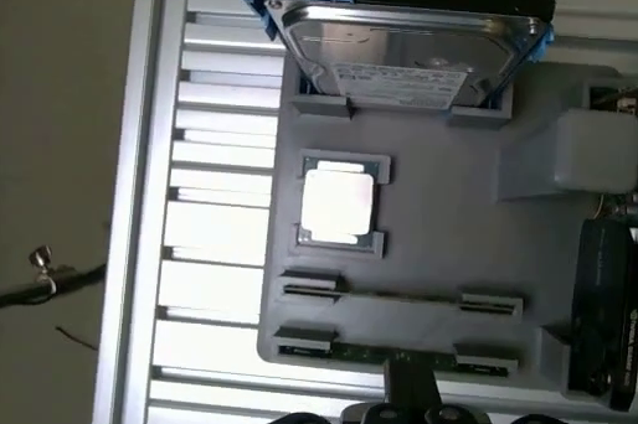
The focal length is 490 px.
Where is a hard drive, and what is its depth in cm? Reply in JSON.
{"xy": [401, 32], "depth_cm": 17.7}
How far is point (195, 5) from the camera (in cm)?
33.1
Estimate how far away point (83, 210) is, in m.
1.283
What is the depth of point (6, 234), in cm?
130.3
